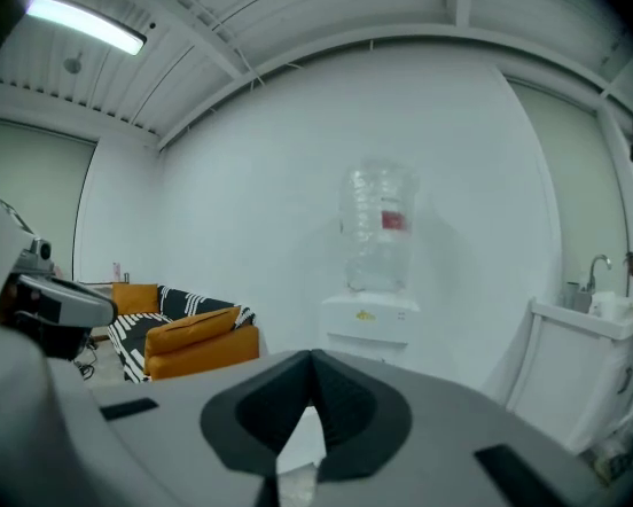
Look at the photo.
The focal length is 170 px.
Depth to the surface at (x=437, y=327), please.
69.2 cm.
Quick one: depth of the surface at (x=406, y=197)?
Its depth is about 52.9 cm.
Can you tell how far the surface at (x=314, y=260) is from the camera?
It's roughly 95.1 cm from the lens.
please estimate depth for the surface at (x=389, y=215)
Roughly 52.0 cm from the viewpoint.
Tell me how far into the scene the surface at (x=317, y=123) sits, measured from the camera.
It's roughly 102.1 cm from the lens.
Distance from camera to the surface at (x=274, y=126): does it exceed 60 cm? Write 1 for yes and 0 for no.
1
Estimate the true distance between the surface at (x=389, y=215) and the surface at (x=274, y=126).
About 119.9 cm.
